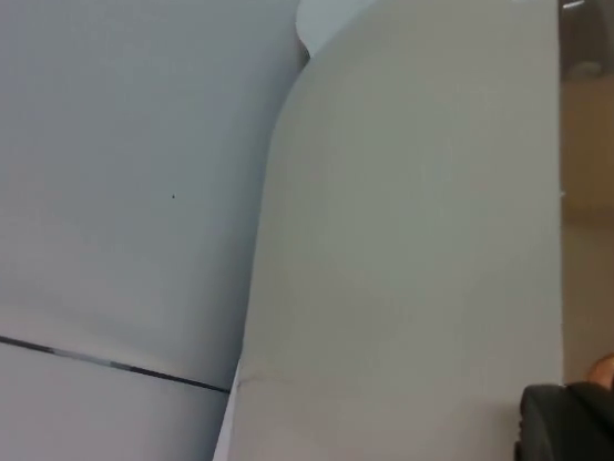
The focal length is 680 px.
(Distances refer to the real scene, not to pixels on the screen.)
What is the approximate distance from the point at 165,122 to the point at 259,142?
11.2cm

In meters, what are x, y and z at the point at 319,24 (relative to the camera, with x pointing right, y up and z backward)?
(0.010, 0.163, -0.546)

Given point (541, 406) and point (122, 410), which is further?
point (122, 410)

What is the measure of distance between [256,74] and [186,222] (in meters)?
0.133

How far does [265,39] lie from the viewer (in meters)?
0.519

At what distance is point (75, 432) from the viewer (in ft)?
1.244

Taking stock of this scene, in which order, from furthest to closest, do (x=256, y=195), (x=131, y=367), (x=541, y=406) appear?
(x=256, y=195) → (x=131, y=367) → (x=541, y=406)

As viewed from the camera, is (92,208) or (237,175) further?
(237,175)

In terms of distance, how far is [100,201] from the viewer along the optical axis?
38.2cm

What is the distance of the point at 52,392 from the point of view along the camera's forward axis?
362 mm

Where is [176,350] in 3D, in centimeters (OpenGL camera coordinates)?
(-8.8, -8.1, -45.5)

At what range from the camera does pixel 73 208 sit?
0.365 m

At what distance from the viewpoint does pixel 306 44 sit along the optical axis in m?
0.546

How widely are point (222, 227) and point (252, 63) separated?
0.406 ft

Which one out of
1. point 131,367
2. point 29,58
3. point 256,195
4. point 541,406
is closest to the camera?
point 541,406

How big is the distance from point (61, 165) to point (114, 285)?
8.0 centimetres

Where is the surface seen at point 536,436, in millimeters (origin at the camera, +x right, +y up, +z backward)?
(36, -33, -108)

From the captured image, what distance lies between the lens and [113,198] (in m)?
0.391

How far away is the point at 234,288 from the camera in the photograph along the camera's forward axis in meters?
0.510

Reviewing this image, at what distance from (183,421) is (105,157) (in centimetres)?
19.4

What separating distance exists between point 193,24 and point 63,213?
0.158 metres

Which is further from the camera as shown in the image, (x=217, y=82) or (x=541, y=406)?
(x=217, y=82)

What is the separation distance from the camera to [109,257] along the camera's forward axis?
15.42 inches
